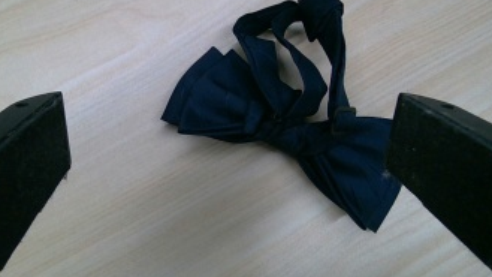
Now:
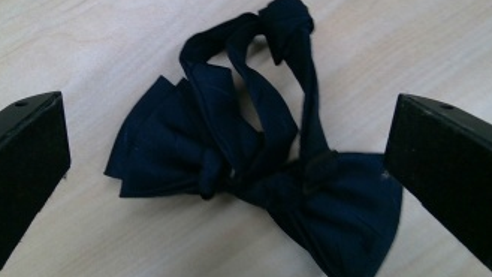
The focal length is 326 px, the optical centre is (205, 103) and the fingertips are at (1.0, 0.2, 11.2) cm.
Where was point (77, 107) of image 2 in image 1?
[139, 66]
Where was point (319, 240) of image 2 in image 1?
[340, 181]
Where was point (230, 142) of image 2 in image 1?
[273, 93]
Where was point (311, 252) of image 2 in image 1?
[333, 190]
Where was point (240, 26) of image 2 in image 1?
[282, 10]
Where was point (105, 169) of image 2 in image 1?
[162, 115]
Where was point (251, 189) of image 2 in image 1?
[287, 133]
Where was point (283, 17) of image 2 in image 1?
[319, 1]
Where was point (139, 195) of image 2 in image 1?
[194, 132]
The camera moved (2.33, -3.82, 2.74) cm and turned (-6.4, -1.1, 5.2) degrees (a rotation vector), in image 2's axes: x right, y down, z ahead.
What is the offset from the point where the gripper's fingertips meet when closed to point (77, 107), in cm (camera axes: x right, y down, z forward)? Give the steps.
Match in image 1: (139, 66)
Lens distortion: small
Corrected for the turn = (139, 66) rotated by (6.4, 1.1, -5.2) degrees = (140, 35)
Shift in y = 35 - 107 = -72 px
Pixels from centre = 35 - 103 = -68 px
Depth = (focal length · move down - pixels from centre · move ahead) / shift = (326 · (-3.82) - (-68) · 2.74) / (-72) = (-1245.32 - (-186.32)) / (-72) = -1059 / (-72) = 14.7 cm
Right of the camera = (x - centre x) · depth / focal length = (77 - 205) · 14.7 / 326 = -5.8 cm
Down from the camera = (y - centre y) · depth / focal length = (107 - 103) · 14.7 / 326 = 0.2 cm
From the fingertips = (right, down, depth) - fingertips = (-5.8, 0.2, 14.7) - (1.0, 0.2, 11.2) = (-6.8, 0.0, 3.5) cm
If I closed now, would that point be between the fingertips? no
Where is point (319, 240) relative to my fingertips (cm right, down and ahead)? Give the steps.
Match in image 1: (340, 181)
Lens distortion: small
Corrected for the turn = (340, 181) rotated by (6.4, 1.1, -5.2) degrees = (350, 131)
Shift in y = 131 - 240 = -109 px
Pixels from centre = 131 - 103 = 28 px
Depth = (focal length · move down - pixels from centre · move ahead) / shift = (326 · (-3.82) - 28 · 2.74) / (-109) = (-1245.32 - 76.72) / (-109) = -1322.04 / (-109) = 12.1 cm
Right of the camera = (x - centre x) · depth / focal length = (319 - 205) · 12.1 / 326 = 4.2 cm
Down from the camera = (y - centre y) · depth / focal length = (240 - 103) · 12.1 / 326 = 5.1 cm
From the fingertips = (right, down, depth) - fingertips = (4.2, 5.1, 12.1) - (1.0, 0.2, 11.2) = (3.2, 4.9, 0.9) cm
If I closed now, would that point be between the fingertips? no
